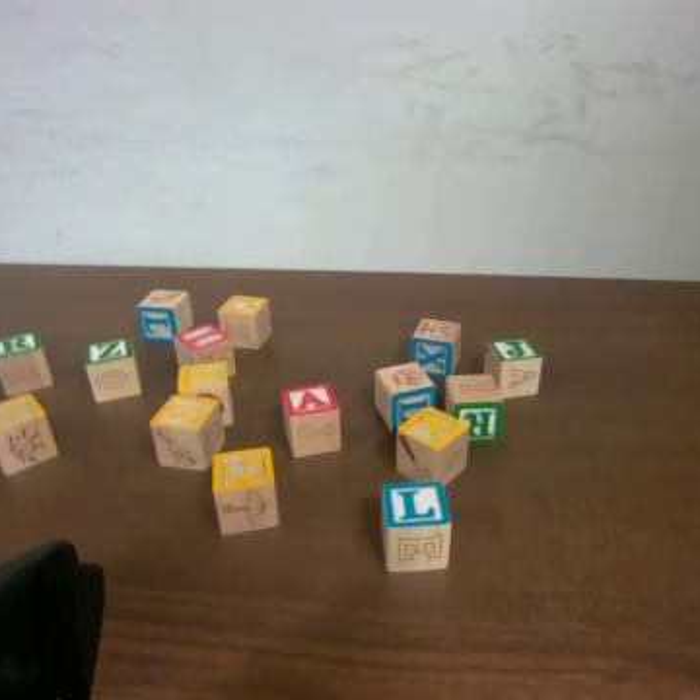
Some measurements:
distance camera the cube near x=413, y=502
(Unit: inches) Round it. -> 12
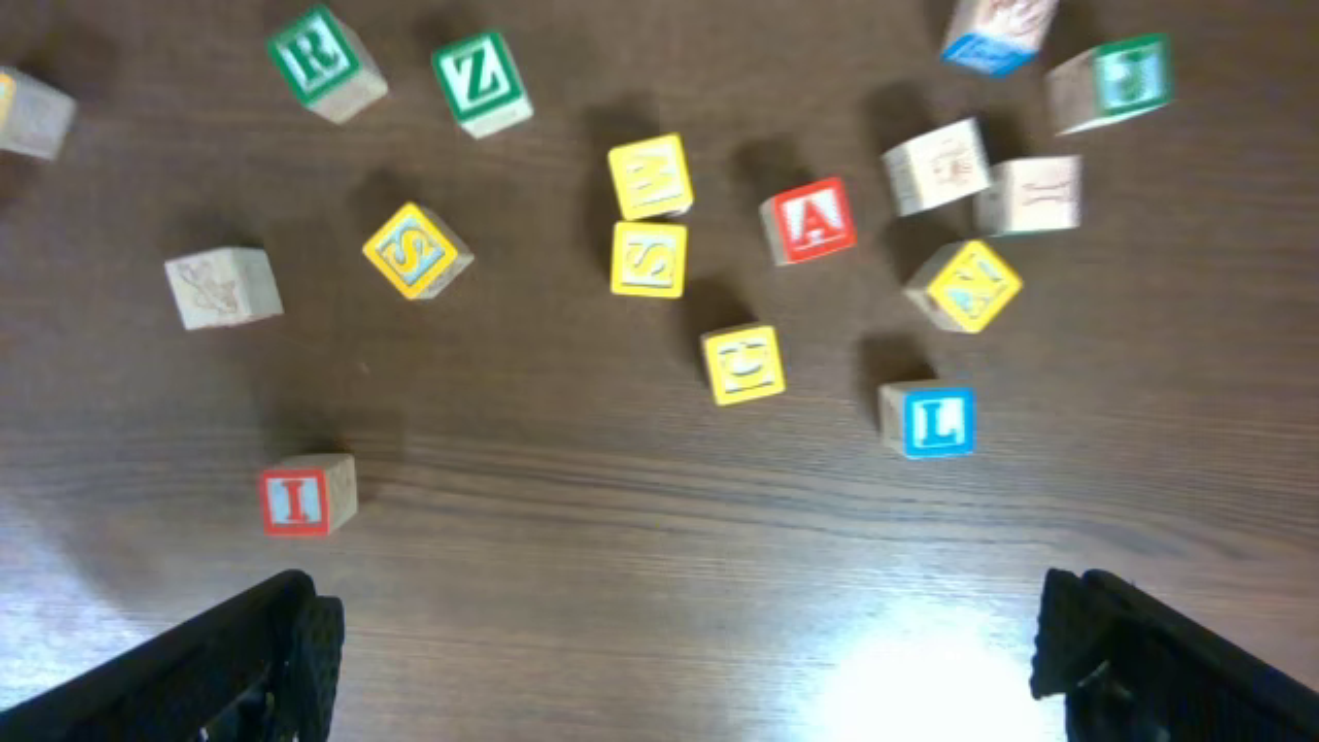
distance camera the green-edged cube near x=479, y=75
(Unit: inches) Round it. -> 11
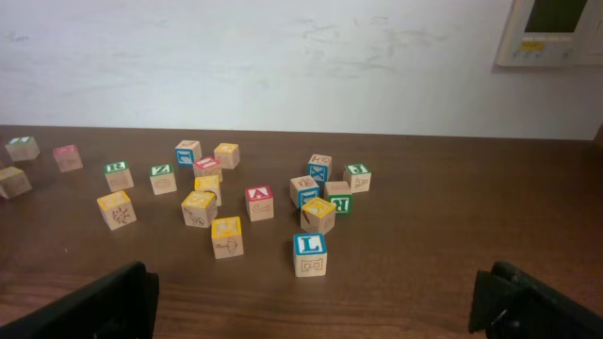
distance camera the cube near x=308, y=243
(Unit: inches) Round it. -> 12
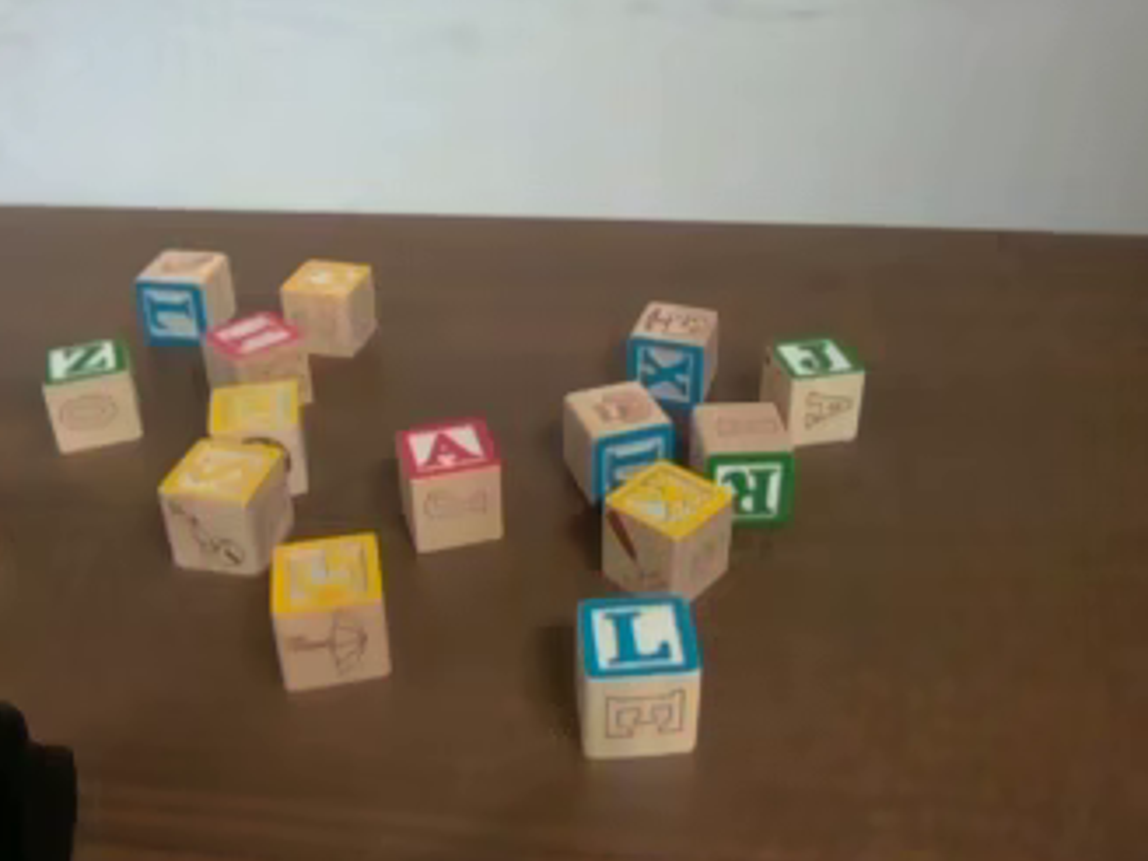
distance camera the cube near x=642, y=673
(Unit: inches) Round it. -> 12
